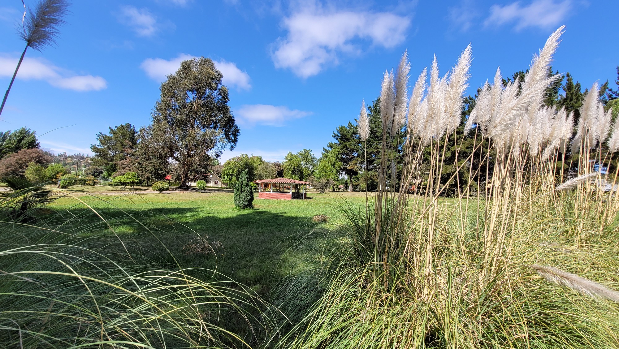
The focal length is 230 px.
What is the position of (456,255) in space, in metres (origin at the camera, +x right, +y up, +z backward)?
(1.24, -0.68, -1.96)

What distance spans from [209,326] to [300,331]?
2.43ft

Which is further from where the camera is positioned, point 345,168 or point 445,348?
point 345,168

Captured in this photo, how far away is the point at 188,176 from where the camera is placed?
95.0 feet

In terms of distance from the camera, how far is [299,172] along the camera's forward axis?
4981 cm

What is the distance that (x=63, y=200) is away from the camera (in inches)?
99.6

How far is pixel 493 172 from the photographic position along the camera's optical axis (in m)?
2.22

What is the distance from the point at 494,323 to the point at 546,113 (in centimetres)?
337

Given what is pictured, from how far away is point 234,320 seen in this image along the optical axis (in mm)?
2273

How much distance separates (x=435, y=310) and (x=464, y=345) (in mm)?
241

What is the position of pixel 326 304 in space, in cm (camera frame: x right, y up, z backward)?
(13, -100, -179)

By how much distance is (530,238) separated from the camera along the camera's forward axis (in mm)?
2385

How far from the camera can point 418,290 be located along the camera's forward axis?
5.81 feet

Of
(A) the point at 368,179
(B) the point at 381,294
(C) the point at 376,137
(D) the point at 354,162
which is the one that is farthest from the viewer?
(D) the point at 354,162

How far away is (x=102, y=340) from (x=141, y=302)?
51 cm

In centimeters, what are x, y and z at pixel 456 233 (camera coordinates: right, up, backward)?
(143, -57, -226)

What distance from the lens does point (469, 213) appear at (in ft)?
11.1

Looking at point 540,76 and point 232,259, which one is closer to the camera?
point 540,76

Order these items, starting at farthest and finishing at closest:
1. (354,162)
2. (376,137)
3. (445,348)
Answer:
1. (354,162)
2. (376,137)
3. (445,348)

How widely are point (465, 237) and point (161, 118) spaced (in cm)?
2941

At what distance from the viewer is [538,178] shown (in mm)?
3713

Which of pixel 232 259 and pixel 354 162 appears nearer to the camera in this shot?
pixel 232 259

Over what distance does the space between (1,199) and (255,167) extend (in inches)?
2012
